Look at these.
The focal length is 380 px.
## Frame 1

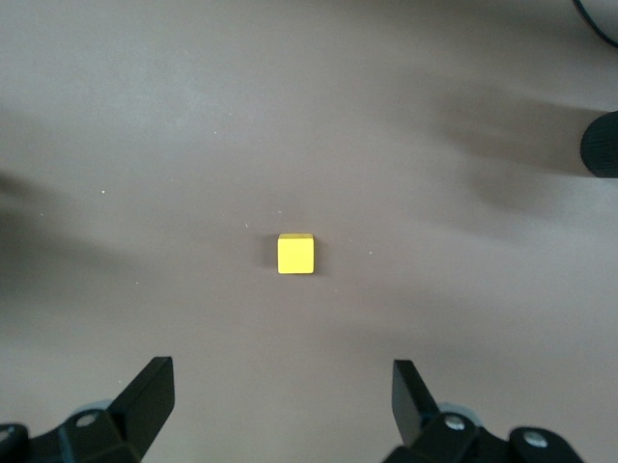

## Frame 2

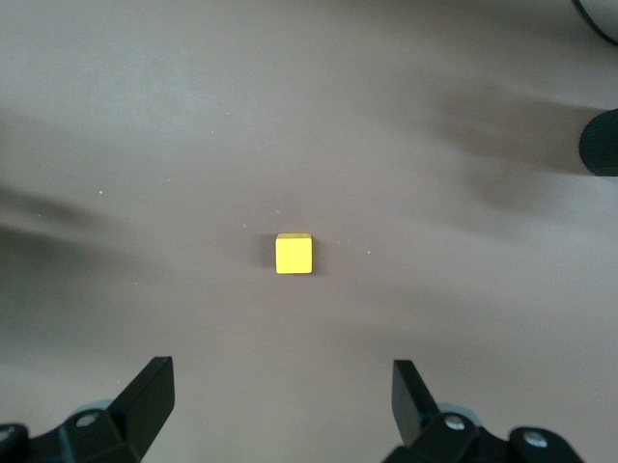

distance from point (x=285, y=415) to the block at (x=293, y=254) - 28.6 centimeters
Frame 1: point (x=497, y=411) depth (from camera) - 61.1 centimeters
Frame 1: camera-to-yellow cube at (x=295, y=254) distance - 52.1 centimeters
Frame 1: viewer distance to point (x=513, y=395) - 60.7 centimeters
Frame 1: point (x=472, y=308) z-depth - 58.5 centimeters
